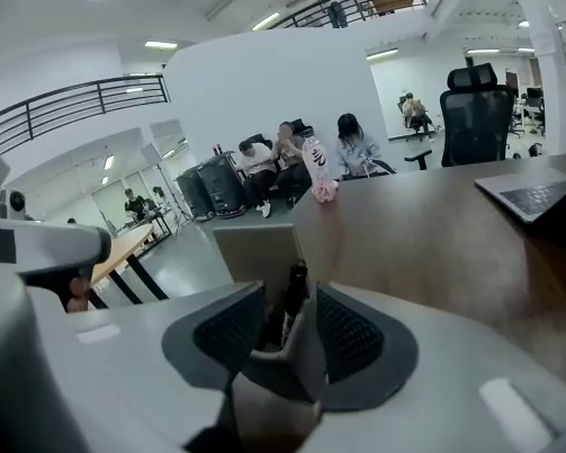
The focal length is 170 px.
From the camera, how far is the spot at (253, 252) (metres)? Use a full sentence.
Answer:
The distance between the lens and the spot at (253, 252) is 0.14 m.
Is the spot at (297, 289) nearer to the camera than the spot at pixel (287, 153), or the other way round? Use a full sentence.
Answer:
When the spot at pixel (287, 153) and the spot at (297, 289) are compared by distance to the camera, the closer is the spot at (297, 289).
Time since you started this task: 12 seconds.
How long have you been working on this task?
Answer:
12 seconds
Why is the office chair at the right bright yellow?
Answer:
The office chair at the right is actually black, not yellow.
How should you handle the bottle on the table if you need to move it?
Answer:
Grip it gently and keep it upright.
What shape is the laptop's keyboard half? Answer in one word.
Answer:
Rectangular
